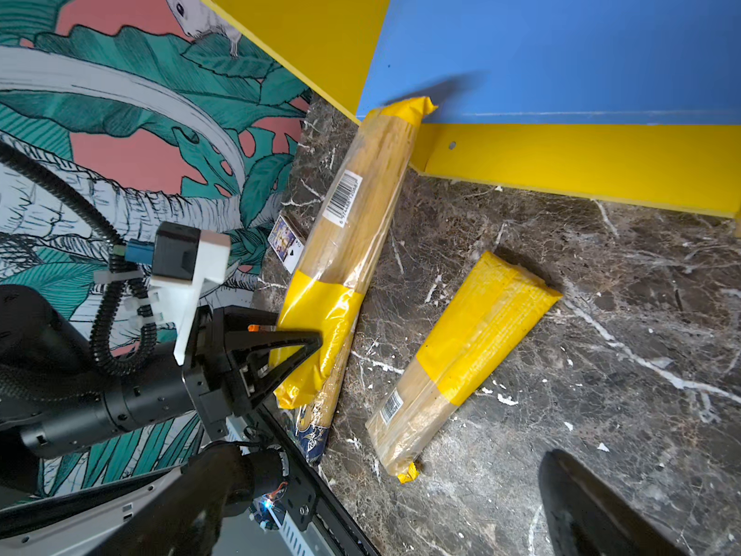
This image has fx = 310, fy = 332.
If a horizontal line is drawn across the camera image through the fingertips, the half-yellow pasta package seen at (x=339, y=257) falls above it.
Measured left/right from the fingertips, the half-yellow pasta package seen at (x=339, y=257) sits 3.7 cm left.
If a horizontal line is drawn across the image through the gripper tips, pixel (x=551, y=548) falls below it.
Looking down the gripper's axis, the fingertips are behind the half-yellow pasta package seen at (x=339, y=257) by 17.3 cm.
